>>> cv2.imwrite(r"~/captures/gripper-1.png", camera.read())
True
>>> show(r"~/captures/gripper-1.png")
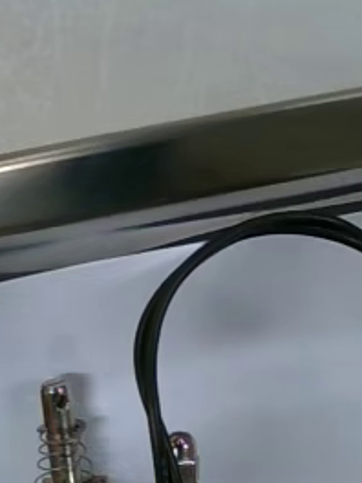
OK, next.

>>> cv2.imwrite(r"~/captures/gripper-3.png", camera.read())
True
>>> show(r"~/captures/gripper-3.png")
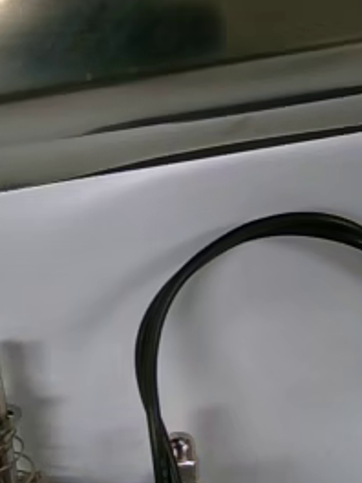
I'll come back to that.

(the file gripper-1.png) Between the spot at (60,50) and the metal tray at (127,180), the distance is 3.8 centimetres.
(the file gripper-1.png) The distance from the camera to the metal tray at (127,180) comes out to 10.4 centimetres.
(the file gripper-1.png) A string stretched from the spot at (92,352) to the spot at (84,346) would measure 0.2 centimetres.
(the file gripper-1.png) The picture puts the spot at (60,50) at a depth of 12.9 centimetres.
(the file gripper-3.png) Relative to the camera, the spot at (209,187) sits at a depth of 10.2 centimetres.
